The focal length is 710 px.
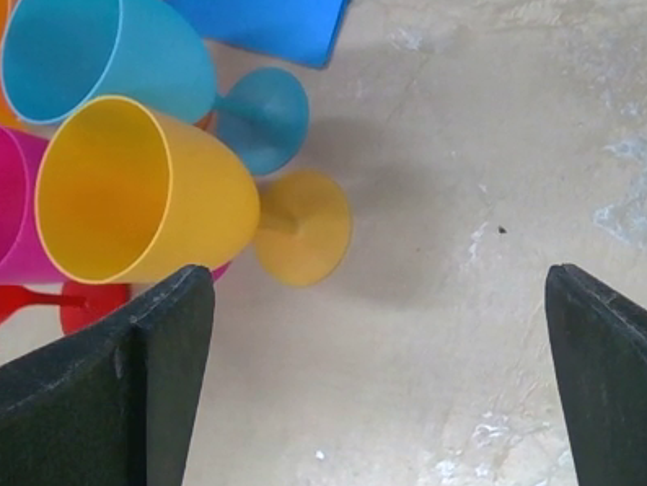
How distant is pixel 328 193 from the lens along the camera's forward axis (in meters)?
0.451

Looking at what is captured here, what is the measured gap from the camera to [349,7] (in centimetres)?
45.7

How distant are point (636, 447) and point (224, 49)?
458 mm

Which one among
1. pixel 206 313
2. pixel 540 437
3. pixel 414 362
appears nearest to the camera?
pixel 206 313

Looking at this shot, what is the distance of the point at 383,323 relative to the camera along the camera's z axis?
0.426 m

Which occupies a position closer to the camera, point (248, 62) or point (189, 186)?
point (189, 186)

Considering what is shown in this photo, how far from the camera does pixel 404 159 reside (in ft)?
1.401

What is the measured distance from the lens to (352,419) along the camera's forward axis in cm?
43.1

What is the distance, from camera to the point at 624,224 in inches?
14.10

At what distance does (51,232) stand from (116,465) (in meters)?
0.258

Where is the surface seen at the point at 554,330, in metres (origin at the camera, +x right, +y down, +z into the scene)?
(0.047, 0.018, 0.142)

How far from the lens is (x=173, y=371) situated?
0.125 m

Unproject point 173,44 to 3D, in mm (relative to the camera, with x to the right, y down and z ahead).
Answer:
(-74, -99, 356)

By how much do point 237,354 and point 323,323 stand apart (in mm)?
69

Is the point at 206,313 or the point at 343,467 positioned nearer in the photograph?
the point at 206,313

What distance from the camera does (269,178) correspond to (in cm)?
47.7

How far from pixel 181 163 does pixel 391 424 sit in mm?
205

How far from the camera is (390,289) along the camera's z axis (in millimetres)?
425

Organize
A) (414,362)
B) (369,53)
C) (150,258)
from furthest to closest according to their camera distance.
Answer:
(369,53)
(414,362)
(150,258)

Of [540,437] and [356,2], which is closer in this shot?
[540,437]

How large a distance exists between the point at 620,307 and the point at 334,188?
345mm

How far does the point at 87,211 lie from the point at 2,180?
3.42 inches

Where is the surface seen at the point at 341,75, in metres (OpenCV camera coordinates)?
(0.012, -0.108, 0.456)
